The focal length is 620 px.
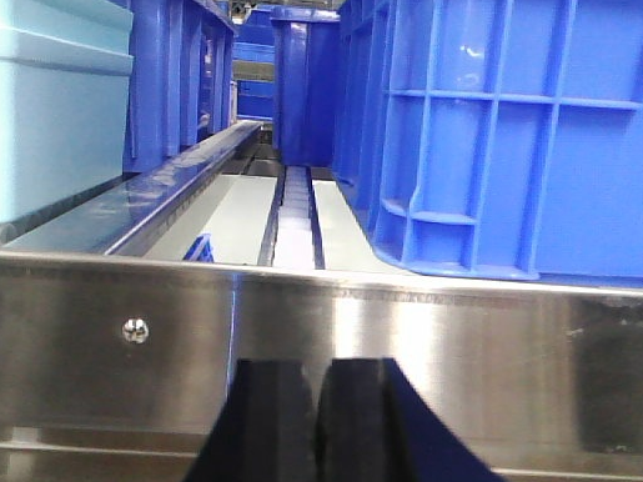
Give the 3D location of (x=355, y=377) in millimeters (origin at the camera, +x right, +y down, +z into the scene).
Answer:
(6, 23, 103)

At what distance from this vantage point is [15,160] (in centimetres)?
31.4

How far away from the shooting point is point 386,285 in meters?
0.21

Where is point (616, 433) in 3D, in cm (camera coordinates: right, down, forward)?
(10.9, 7.1, 23.3)

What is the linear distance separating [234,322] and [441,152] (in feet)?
0.41

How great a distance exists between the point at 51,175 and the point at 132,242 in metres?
0.09

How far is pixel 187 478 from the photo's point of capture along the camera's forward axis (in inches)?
3.11

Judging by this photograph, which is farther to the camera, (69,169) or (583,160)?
(69,169)

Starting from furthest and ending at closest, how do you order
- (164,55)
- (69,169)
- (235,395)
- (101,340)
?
(164,55) → (69,169) → (101,340) → (235,395)

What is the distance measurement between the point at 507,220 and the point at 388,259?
58mm

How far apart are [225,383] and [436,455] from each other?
0.15m

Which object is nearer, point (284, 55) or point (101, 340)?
point (101, 340)

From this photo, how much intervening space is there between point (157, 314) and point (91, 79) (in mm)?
261

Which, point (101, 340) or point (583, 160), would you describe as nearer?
point (101, 340)

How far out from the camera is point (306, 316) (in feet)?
0.71

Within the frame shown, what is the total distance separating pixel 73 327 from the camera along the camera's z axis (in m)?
0.22

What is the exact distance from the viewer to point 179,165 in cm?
52.2

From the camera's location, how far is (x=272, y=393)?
0.10m

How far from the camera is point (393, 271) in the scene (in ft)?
0.99

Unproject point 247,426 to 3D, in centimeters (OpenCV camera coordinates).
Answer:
(-1.1, 2.7, 9.0)

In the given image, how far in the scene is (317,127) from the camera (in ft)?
2.32

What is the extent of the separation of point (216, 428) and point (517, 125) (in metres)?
0.23

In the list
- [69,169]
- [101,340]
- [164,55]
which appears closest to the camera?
[101,340]
